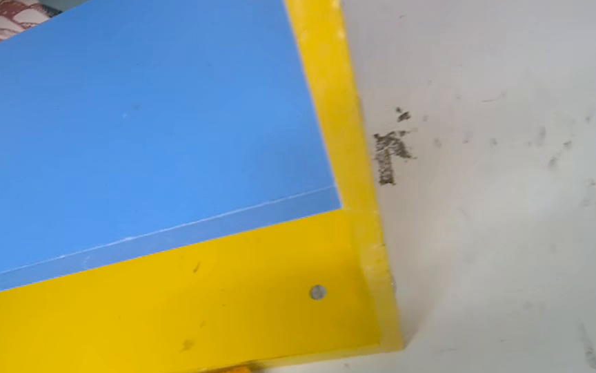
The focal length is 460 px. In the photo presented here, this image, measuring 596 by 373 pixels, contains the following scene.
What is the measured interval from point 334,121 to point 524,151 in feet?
0.758

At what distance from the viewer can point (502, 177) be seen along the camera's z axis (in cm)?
32.1

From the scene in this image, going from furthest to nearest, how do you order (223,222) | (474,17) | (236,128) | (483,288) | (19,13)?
(19,13)
(474,17)
(483,288)
(236,128)
(223,222)

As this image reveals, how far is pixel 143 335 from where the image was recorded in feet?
0.982

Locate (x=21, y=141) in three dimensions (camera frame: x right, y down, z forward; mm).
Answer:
(-151, -23, 235)

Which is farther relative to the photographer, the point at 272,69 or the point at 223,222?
the point at 272,69

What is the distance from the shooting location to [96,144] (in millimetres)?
214

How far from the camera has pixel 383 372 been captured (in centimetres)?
26.4

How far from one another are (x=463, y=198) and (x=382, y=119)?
0.088m

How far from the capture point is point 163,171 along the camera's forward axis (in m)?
0.190

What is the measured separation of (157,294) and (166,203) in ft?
0.528

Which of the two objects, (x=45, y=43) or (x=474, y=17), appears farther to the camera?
(x=474, y=17)

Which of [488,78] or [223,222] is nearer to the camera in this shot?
[223,222]

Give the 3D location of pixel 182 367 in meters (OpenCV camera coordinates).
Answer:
(-0.074, 0.107, 0.279)

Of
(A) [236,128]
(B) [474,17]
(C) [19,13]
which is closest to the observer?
(A) [236,128]

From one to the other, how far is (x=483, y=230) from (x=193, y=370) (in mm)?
193

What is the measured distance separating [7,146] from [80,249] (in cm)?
10.3

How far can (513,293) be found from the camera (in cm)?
27.6

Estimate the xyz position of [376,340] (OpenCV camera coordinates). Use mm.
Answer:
(42, 81, 263)

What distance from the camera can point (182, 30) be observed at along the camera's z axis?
0.251 m

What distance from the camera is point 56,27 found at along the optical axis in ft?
0.989

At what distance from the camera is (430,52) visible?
405 mm

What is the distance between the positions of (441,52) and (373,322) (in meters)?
0.222
